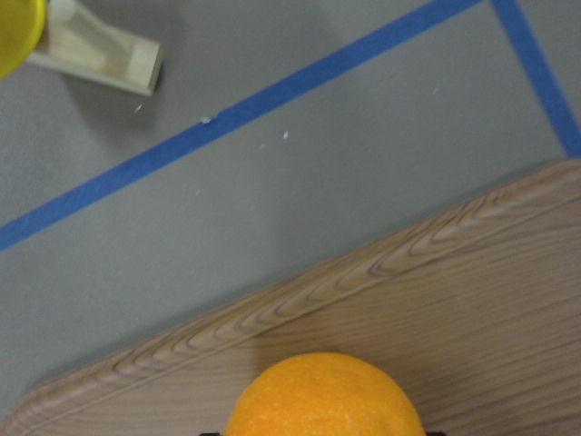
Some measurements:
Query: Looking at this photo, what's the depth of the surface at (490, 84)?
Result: Approximately 18.2 cm
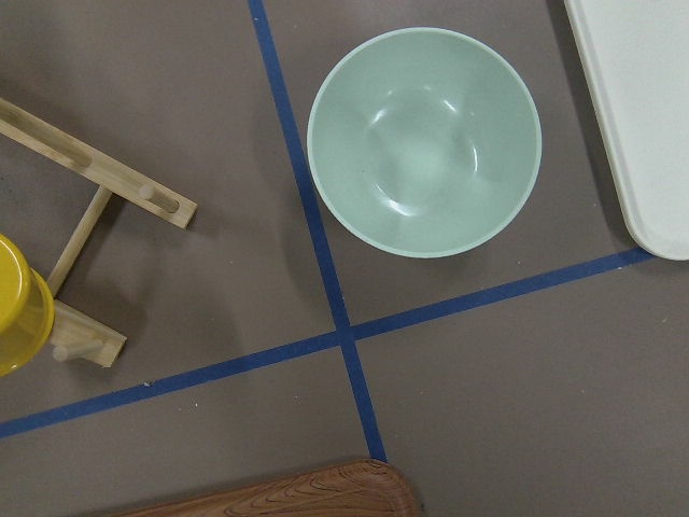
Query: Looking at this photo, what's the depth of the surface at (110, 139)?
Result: Approximately 34.4 cm
